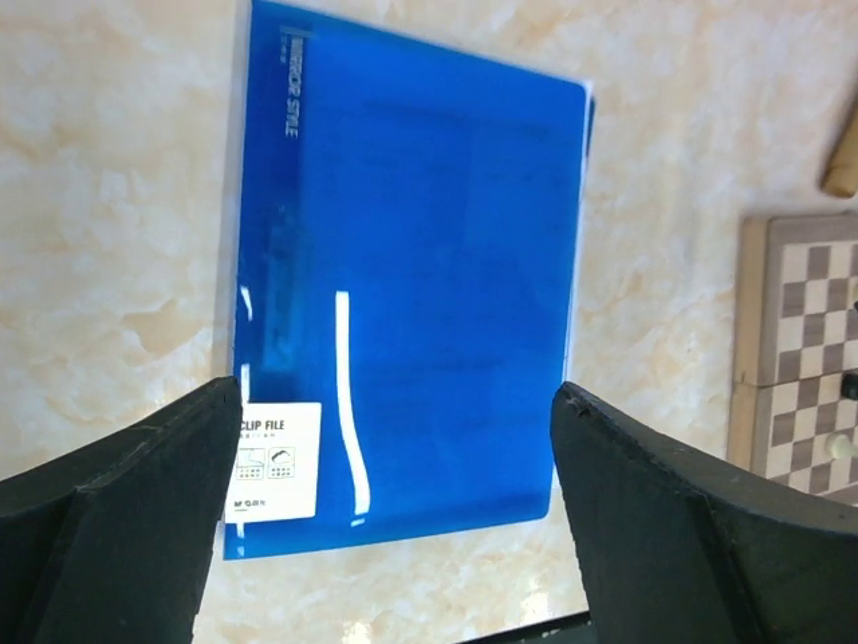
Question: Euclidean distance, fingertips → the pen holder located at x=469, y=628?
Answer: Pen holder not visible

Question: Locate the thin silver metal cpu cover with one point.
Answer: No thin silver metal cpu cover in view

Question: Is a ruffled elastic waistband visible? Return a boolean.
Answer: False

